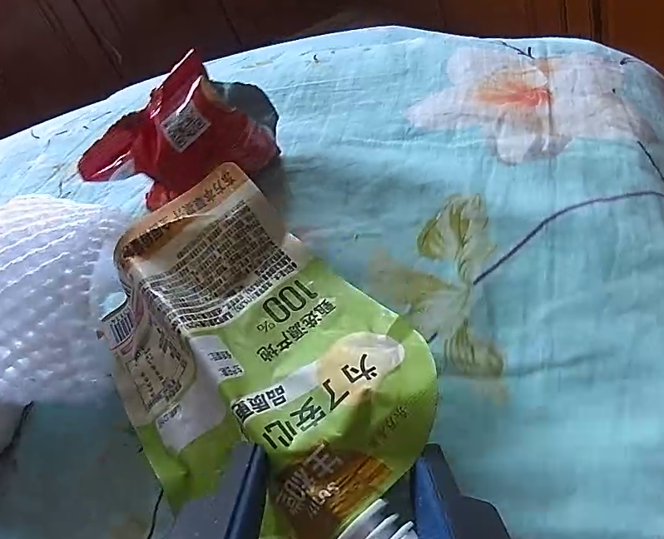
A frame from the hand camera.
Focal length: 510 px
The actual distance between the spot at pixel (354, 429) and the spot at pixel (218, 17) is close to 146.5 cm.
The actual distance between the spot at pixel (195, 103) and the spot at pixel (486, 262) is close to 12.0 cm.
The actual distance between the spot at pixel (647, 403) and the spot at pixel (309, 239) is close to 12.7 cm.
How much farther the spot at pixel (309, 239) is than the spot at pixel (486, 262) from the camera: 3.4 cm.
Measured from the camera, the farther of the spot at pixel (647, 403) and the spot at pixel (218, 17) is the spot at pixel (218, 17).
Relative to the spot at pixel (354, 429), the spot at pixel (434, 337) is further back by 3.3 cm.
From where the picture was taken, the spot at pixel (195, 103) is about 18.4 cm away.
